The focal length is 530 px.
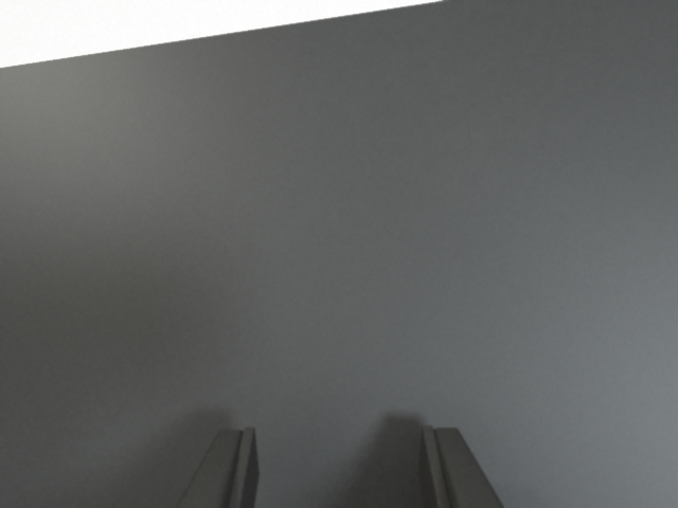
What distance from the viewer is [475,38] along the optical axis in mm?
140

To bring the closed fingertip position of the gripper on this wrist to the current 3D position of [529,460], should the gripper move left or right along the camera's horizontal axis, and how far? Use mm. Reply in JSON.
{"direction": "right", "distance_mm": 41}

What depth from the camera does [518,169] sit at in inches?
5.12

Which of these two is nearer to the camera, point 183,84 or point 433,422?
point 433,422

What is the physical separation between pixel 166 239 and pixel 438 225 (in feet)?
0.233

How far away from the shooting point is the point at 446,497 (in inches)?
3.64

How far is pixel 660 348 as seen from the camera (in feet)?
0.380

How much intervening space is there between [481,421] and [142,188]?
4.17 inches

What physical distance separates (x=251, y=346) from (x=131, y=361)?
32 mm

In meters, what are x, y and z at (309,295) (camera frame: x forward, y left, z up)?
(0.132, 0.007, -0.010)

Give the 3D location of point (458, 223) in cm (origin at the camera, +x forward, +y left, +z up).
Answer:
(13.0, -2.9, 0.7)

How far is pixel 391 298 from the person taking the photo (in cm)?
12.8

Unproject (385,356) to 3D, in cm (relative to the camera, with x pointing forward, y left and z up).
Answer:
(12.5, -1.1, -2.4)

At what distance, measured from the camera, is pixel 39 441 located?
13.5 centimetres

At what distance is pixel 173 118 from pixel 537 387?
0.118m

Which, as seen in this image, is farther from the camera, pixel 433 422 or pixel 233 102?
pixel 233 102

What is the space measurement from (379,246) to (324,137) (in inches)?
1.32

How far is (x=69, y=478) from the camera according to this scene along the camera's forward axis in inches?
5.17

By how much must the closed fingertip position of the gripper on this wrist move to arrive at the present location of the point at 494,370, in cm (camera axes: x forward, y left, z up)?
(0.9, -3.5, 1.5)

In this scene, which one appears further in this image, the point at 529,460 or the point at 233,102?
the point at 233,102

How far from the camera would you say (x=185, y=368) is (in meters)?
0.133

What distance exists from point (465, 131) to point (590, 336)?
2.25 inches

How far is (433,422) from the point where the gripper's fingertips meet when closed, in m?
0.023

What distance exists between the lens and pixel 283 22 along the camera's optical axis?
3.688 feet
